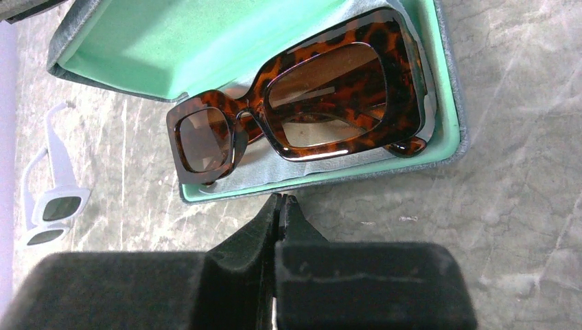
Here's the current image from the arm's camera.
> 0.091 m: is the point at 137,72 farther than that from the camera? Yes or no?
yes
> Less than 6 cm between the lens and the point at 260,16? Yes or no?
no
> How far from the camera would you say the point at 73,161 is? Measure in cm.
36.9
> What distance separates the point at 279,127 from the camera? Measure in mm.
124
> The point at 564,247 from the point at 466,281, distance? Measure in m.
0.031
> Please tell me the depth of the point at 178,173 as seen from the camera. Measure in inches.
6.6
